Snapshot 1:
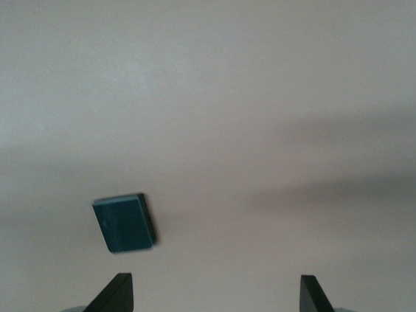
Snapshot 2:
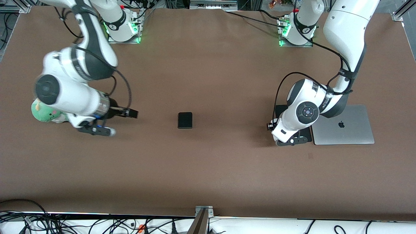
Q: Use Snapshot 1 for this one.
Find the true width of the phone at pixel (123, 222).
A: About 0.075 metres
